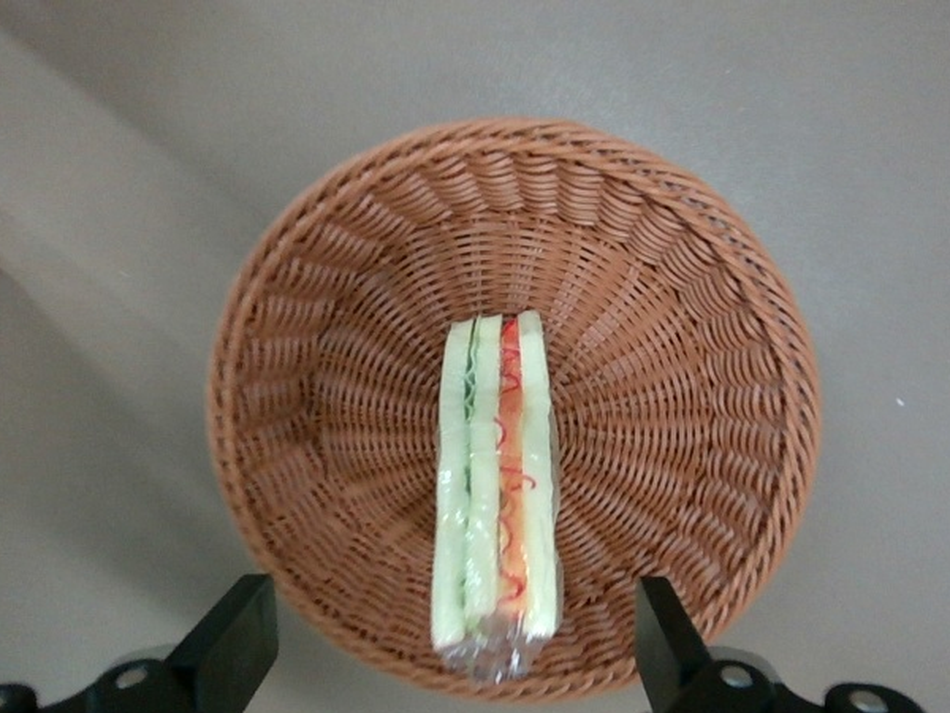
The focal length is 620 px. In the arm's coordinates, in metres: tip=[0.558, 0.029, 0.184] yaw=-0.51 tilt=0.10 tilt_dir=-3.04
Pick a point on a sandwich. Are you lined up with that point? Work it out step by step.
Sandwich: at (497, 484)
Going straight down, the gripper lands at: (497, 455)
Offset right in the image: about 0.001 m
Offset up in the image: about -0.011 m
Image right, in the arm's axes = (cos(yaw), sin(yaw)) = (cos(-0.51), sin(-0.51)) = (0.873, -0.488)
Image up, in the arm's axes = (-sin(yaw), cos(yaw)) = (0.488, 0.873)
Move = offset right * image right + offset up * image up = 0.001 * (0.873, -0.488) + (-0.011) * (0.488, 0.873) = (-0.004, -0.010) m
Goal = tip + move = (0.558, 0.029) + (-0.004, -0.010) = (0.554, 0.019) m
Length of the move = sqrt((-0.004)^2 + (-0.010)^2) = 0.011 m
Lined up (within 0.02 m)? 0.011 < 0.02, so yes
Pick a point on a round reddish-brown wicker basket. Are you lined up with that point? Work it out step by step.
Round reddish-brown wicker basket: at (676, 396)
Going straight down, the gripper lands at: (497, 455)
Offset right in the image: about 0.089 m
Offset up in the image: about 0.009 m
Image right, in the arm's axes = (cos(yaw), sin(yaw)) = (cos(-0.51), sin(-0.51)) = (0.873, -0.488)
Image up, in the arm's axes = (-sin(yaw), cos(yaw)) = (0.488, 0.873)
Move = offset right * image right + offset up * image up = 0.089 * (0.873, -0.488) + 0.009 * (0.488, 0.873) = (0.082, -0.036) m
Goal = tip + move = (0.558, 0.029) + (0.082, -0.036) = (0.640, -0.007) m
Length of the move = sqrt(0.082^2 + (-0.036)^2) = 0.090 m
Lined up (within 0.02 m)? 0.090 >= 0.02, so no
